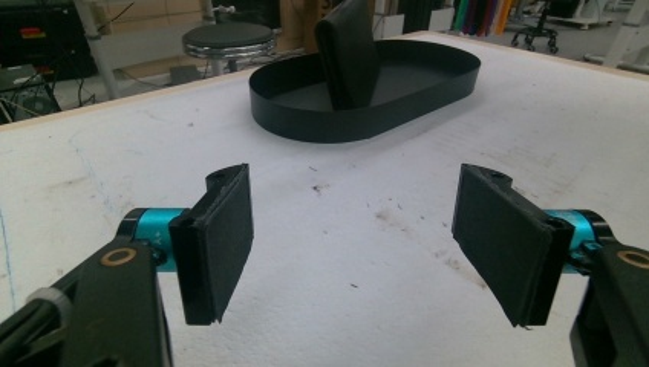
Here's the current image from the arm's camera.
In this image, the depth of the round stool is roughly 103.6 cm.
